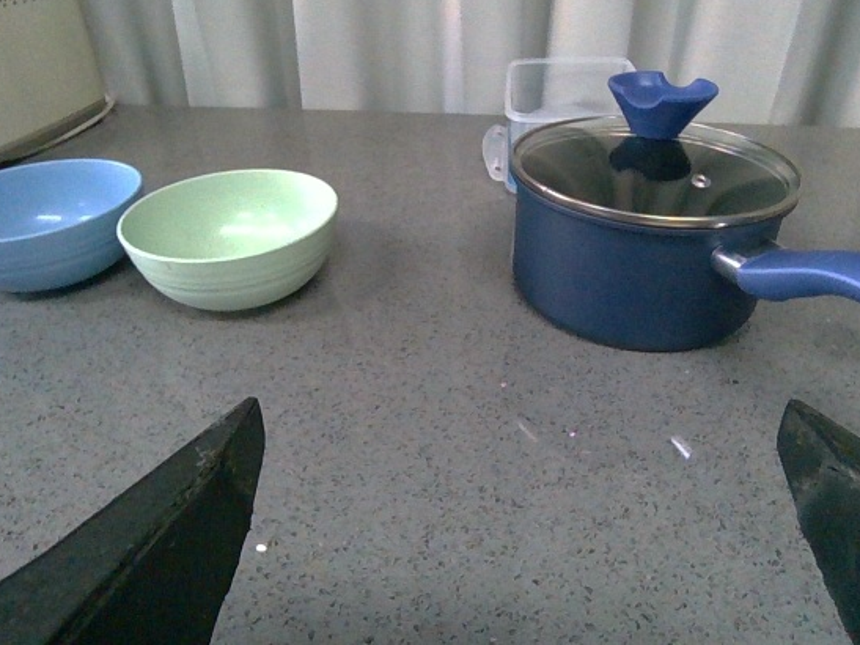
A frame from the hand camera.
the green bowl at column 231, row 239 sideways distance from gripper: Left: 17.4 centimeters.
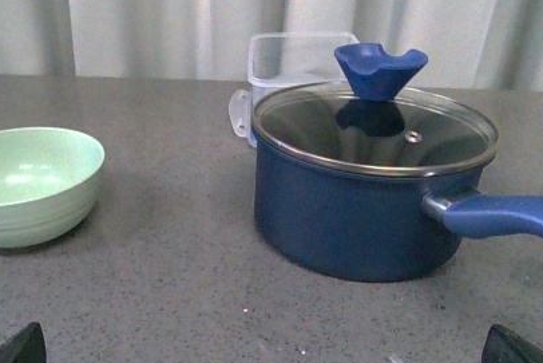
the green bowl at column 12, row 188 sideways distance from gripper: Left: 17.8 centimeters.
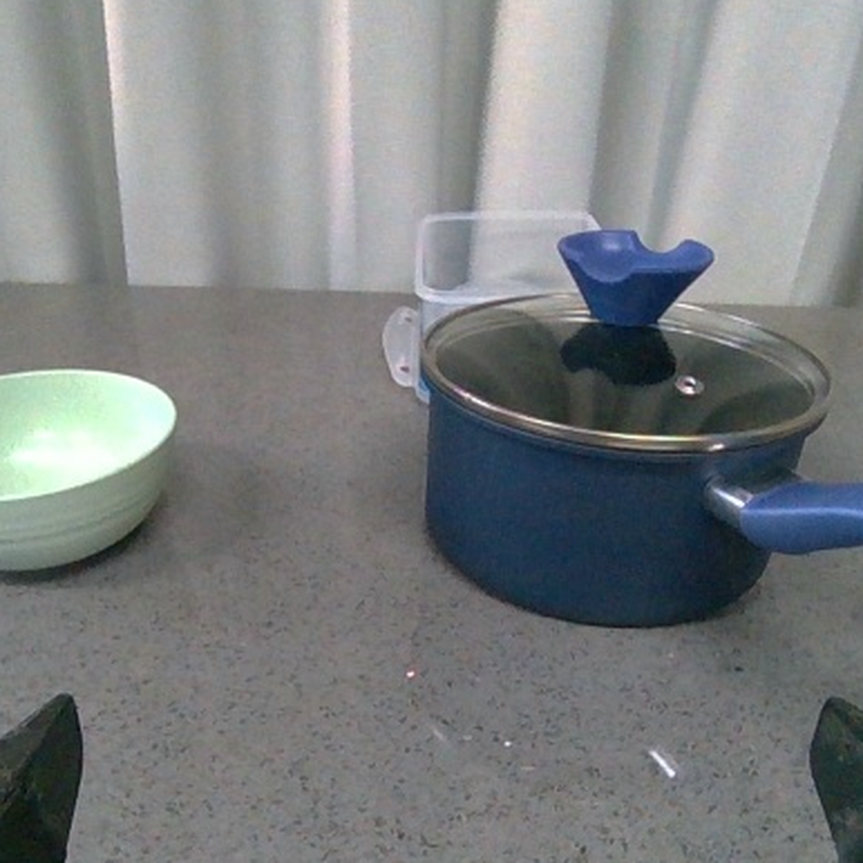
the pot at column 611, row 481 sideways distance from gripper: Right: 8.5 centimeters.
